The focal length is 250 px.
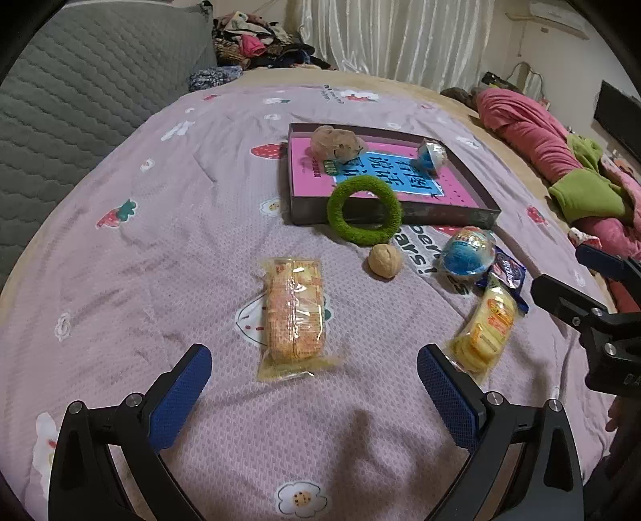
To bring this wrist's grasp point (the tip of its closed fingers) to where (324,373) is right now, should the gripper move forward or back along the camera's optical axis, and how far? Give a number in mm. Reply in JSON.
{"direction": "forward", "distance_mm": 32}

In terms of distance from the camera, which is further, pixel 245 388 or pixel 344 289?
pixel 344 289

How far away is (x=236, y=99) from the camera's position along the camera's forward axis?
538 mm

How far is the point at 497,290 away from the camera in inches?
7.23

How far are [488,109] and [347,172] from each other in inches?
34.34

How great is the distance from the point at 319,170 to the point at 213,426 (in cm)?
32.6

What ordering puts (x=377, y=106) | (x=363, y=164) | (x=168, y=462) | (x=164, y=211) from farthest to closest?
(x=377, y=106) → (x=363, y=164) → (x=164, y=211) → (x=168, y=462)

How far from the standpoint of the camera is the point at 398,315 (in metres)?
0.20

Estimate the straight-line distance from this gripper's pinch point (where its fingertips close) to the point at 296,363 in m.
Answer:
0.04

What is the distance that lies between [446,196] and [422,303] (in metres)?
0.21

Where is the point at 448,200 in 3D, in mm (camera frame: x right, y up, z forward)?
(195, 109, 319)

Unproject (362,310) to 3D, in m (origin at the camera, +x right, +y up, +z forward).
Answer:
(0.038, -0.029, 0.199)

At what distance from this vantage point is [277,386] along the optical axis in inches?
6.05

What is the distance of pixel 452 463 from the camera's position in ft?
0.38

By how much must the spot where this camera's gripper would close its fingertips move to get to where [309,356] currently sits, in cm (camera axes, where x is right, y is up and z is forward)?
(-0.5, -1.9, 2.4)

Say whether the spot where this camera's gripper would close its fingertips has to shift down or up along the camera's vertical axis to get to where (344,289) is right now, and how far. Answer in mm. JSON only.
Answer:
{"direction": "up", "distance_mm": 22}

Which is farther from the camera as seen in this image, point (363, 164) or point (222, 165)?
point (363, 164)

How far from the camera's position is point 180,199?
26.8 centimetres

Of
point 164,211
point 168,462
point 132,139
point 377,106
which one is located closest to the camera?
point 168,462

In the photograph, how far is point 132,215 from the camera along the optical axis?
0.774 feet

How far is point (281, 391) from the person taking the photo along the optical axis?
15.2cm

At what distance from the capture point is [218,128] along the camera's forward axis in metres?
0.41

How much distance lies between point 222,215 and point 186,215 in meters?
0.05

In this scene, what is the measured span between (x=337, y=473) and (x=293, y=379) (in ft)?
0.24

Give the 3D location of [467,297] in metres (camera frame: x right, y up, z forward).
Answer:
(0.149, -0.023, 0.211)

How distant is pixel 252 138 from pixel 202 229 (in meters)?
0.24

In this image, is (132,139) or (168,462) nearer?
(168,462)
